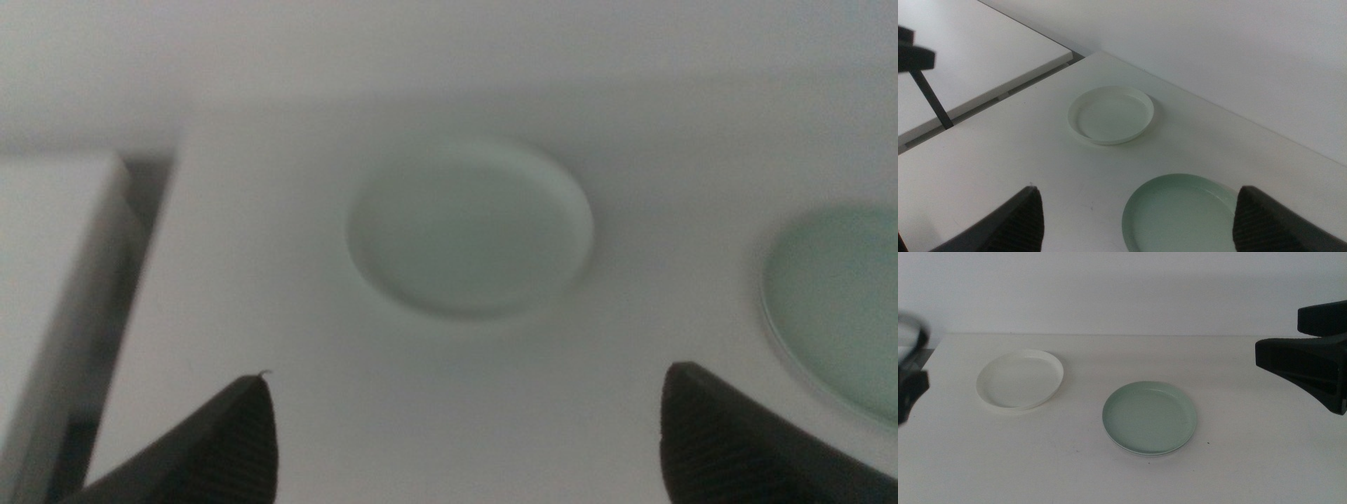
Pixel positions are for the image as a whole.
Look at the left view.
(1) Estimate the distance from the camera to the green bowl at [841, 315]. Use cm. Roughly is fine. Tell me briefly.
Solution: Its depth is about 42 centimeters.
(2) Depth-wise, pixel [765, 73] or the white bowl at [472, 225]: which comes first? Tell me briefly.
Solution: the white bowl at [472, 225]
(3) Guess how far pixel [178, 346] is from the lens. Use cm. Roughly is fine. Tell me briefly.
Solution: Roughly 44 centimeters from the viewpoint.
